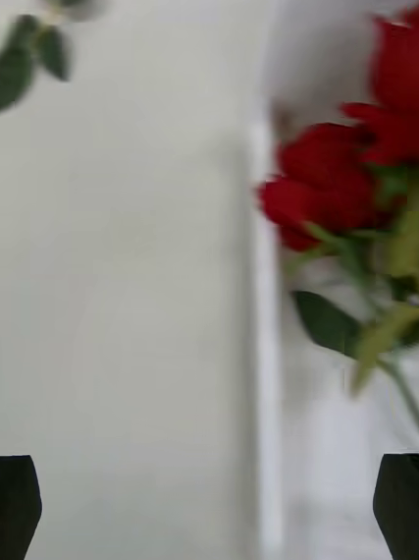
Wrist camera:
1. Depth of the point at column 47, row 550 from the viewer? (Unit: millimetres) No need to be exact. Leave out the unit.
315
2. How much farther from the camera is the point at column 155, row 414 than the point at column 314, row 174? (Unit: millimetres) No need to be exact. Leave out the unit.
85
3. Compare the depth of the point at column 292, row 202 and the point at column 71, row 176. Which is farther?
point at column 71, row 176
4. How long would a straight line from the point at column 71, row 176 to the point at column 314, row 174 be? (Unit: millimetres) No need to be exact. Leave out the unit.
226
5. How far into the scene is the point at column 9, row 40, counting from the camera? (Unit: millimetres) No need to be exact. Leave out the unit.
376
6. Distance from the point at column 47, row 550 to the point at column 292, row 202? (Unit: millimetres) No need to be exact. Leave out the unit.
338
